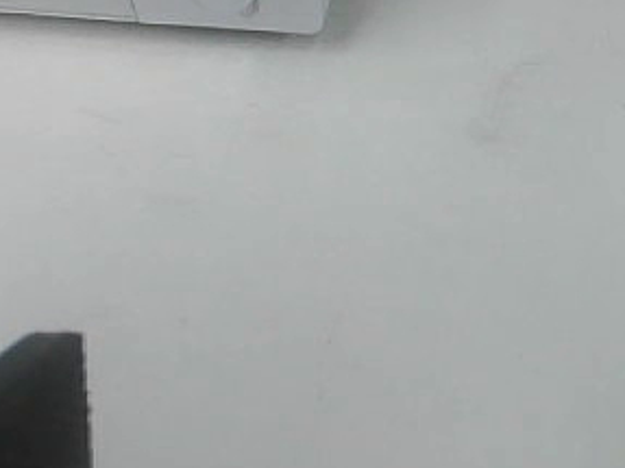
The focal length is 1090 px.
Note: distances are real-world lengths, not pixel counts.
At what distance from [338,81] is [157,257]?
0.12 meters

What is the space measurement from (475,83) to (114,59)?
0.17 m

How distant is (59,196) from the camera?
484 millimetres

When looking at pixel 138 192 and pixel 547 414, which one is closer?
pixel 547 414

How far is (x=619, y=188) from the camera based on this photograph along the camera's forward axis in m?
0.46

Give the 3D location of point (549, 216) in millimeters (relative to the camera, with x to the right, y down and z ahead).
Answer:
(100, -7, 453)

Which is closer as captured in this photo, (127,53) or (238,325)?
(238,325)

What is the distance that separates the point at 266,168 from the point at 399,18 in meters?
0.11

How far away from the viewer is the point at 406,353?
0.42 meters

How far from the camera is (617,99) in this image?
48.6 cm

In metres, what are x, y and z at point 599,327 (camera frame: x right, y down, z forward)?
(0.111, 0.036, 0.421)

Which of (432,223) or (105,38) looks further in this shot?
(105,38)

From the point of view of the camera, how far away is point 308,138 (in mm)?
489

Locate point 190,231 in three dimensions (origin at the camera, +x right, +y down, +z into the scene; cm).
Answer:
(-5.1, -0.1, 46.6)

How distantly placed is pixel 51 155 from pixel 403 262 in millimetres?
170

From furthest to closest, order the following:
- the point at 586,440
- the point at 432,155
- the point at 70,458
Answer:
the point at 432,155 → the point at 586,440 → the point at 70,458

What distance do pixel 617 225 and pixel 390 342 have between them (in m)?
0.11

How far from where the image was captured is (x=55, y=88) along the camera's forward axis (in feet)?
1.71

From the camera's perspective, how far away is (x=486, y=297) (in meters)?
0.43

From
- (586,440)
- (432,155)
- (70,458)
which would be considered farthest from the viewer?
(432,155)

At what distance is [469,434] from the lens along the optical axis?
40.2 centimetres

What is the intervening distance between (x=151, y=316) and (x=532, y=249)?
156 millimetres

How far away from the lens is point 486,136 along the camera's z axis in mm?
480
